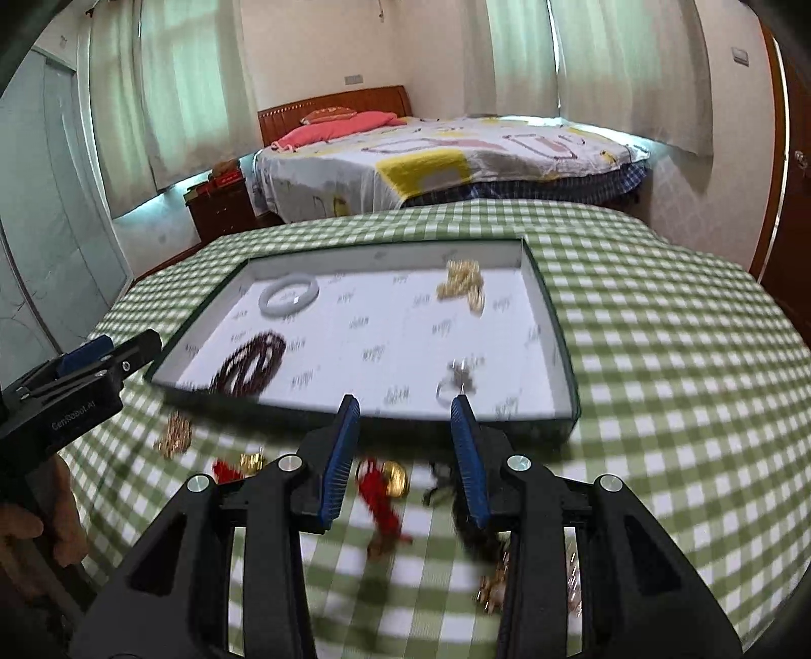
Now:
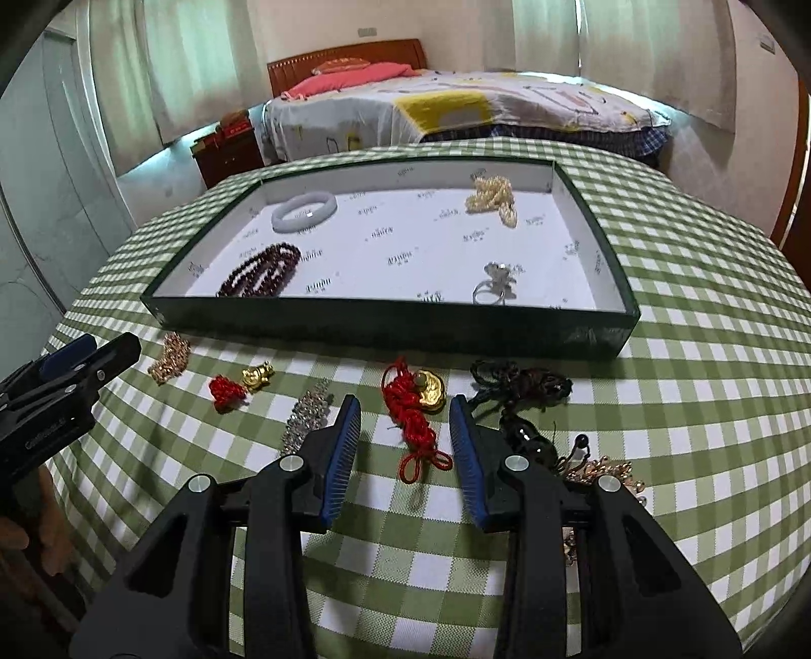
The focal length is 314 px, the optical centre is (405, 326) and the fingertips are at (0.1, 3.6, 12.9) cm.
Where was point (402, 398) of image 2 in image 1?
[372, 488]
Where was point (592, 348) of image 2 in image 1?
[539, 440]
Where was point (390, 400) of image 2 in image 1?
[363, 489]
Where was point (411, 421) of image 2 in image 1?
[378, 508]
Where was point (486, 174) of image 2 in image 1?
[457, 255]
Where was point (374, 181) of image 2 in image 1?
[353, 264]
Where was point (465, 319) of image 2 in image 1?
[427, 418]
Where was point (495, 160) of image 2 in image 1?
[465, 242]
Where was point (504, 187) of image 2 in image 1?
[473, 271]
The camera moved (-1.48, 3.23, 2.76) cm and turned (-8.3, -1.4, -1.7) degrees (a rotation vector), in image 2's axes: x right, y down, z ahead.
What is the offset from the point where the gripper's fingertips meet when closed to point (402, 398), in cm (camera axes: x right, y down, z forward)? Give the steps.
Match in image 1: (372, 488)
Lens distortion: too large to triangulate
Estimated depth ≈ 13.5 cm
Right of the camera = (x - centre x) × depth / focal length = (402 - 405) × 13.5 / 314 = -0.1 cm
Down from the camera = (y - centre y) × depth / focal length = (398 - 326) × 13.5 / 314 = 3.1 cm
From the fingertips = (right, down, depth) - fingertips = (-0.1, 3.1, 13.5) - (0.1, 3.6, 12.9) = (-0.2, -0.5, 0.6) cm
Would closing now pinch that exact spot? maybe
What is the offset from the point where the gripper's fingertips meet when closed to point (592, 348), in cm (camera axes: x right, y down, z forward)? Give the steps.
Match in image 1: (539, 440)
Lens distortion: too large to triangulate
Estimated depth ≈ 13.5 cm
Right of the camera ≈ 9.3 cm
Down from the camera ≈ 1.0 cm
From the fingertips = (right, down, depth) - fingertips = (9.3, 1.0, 13.5) - (0.1, 3.6, 12.9) = (9.2, -2.6, 0.6) cm
Would closing now pinch that exact spot? no
